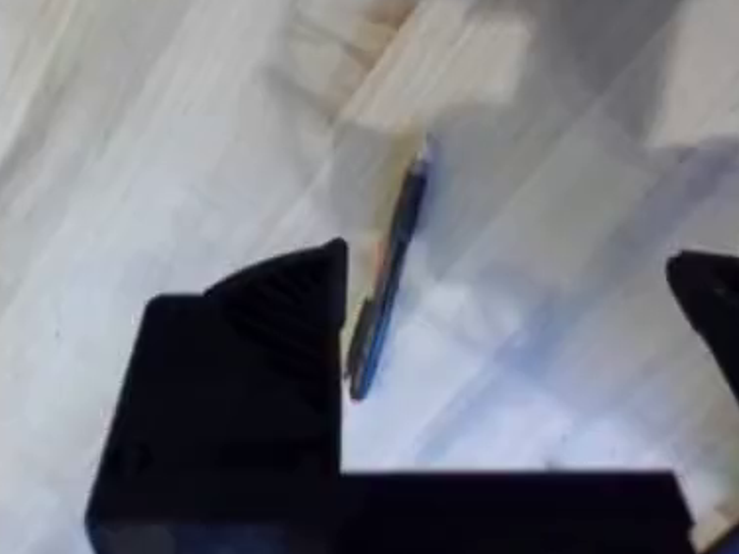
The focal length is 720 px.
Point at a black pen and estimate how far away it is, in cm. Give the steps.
Location: (376, 307)
Edge pixels: (352, 396), (426, 136)
Apparent span = sqrt((426 - 352)^2 + (396 - 136)^2) = 270 px
Real span ≈ 14.0 cm
Distance from the camera = focal length * real span / apparent span = 720 * 14.0 / 270 = 37.3 cm
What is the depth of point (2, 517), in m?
0.457
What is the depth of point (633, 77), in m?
0.319
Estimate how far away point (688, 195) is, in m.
0.326
